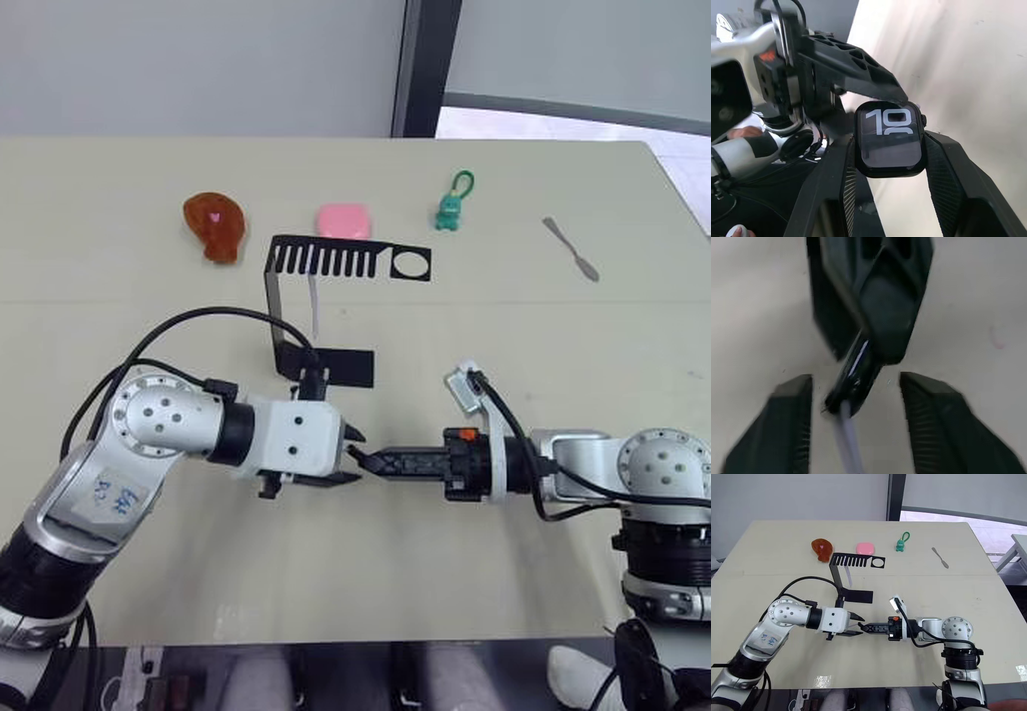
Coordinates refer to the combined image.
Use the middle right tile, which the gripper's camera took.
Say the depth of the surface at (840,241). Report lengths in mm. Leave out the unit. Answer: 77
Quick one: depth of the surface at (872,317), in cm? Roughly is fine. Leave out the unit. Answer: 8
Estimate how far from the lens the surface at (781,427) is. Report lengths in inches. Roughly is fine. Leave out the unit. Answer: 3
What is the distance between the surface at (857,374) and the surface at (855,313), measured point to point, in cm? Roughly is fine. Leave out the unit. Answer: 2
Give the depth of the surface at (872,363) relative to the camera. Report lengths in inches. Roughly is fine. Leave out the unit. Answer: 3
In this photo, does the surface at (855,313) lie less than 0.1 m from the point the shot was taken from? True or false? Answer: true
